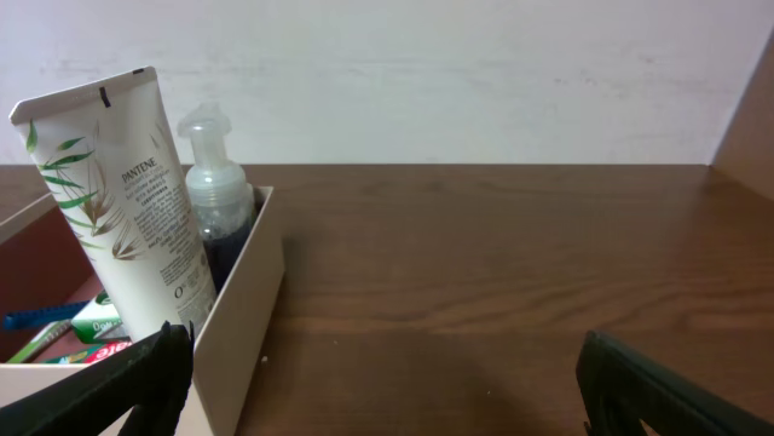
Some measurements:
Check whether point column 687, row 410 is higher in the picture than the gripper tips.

No.

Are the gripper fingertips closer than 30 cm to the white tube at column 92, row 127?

Yes.

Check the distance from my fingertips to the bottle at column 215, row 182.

Approx. 22.3 cm.

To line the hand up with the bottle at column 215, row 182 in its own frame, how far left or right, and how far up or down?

Left 11.9 cm, then down 2.1 cm.

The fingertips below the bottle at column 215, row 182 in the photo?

Yes.

